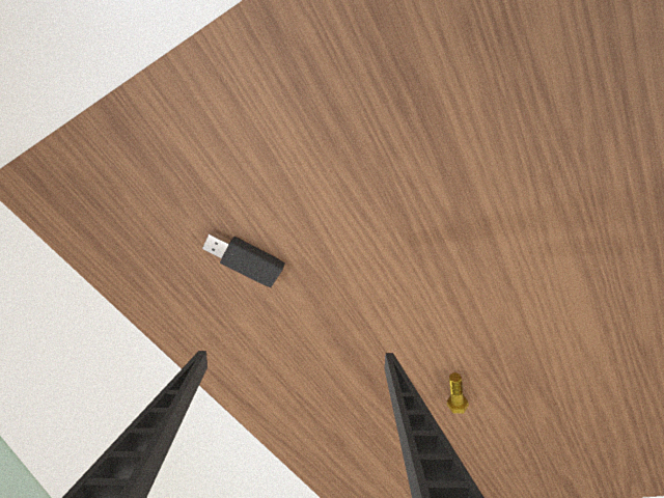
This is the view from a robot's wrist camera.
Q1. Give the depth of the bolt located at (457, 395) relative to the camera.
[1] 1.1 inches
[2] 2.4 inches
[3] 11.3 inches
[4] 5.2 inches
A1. 3

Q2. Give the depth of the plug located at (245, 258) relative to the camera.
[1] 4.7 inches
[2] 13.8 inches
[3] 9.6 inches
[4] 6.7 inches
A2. 3

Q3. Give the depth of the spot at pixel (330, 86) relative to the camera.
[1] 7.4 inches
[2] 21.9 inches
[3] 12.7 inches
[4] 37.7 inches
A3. 1

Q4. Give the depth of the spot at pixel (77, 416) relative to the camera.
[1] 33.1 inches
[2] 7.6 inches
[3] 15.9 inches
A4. 3

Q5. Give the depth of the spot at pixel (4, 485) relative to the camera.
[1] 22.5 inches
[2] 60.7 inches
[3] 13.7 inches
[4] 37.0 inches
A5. 1

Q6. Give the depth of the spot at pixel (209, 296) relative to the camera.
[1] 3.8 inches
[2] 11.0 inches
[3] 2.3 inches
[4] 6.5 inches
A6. 2

